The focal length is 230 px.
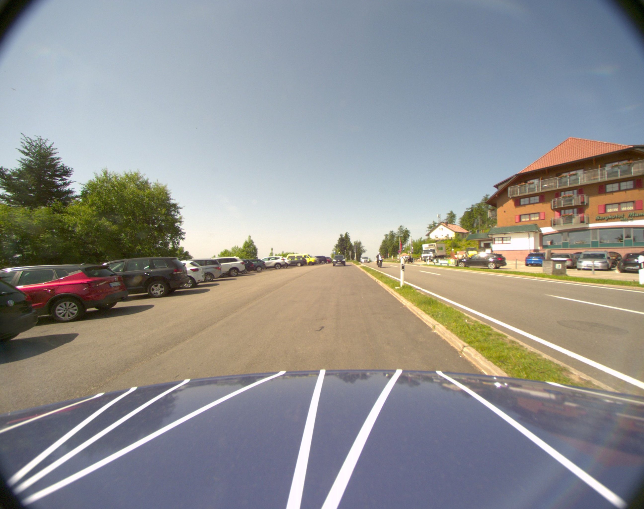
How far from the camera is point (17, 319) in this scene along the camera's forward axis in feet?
13.9

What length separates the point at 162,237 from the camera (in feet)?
68.2

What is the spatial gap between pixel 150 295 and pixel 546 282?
1855cm

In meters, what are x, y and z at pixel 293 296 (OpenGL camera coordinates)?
(-1.19, -1.58, -9.10)

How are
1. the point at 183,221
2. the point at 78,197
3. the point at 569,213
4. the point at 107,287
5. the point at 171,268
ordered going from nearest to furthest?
the point at 107,287 → the point at 171,268 → the point at 78,197 → the point at 183,221 → the point at 569,213

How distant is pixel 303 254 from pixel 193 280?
991 inches

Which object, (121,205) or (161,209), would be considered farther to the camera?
(161,209)

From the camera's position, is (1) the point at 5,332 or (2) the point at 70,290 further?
(2) the point at 70,290

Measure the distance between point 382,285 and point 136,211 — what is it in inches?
831

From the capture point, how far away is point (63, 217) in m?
12.8

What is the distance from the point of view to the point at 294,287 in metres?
11.4

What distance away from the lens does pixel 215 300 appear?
29.0ft

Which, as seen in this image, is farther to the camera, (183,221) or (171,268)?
(183,221)

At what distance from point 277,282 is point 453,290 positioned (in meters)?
9.32

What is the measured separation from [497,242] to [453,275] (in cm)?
3465

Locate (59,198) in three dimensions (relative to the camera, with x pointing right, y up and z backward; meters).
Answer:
(-16.46, 3.65, -14.08)

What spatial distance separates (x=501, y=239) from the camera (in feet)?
135

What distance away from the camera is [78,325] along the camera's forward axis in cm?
615

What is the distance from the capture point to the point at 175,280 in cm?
954

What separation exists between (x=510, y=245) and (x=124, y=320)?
168ft

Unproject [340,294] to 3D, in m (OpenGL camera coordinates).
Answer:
(0.71, -1.57, -9.44)

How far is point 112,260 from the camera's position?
1436 cm

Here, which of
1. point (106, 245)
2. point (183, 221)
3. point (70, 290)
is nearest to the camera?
point (70, 290)
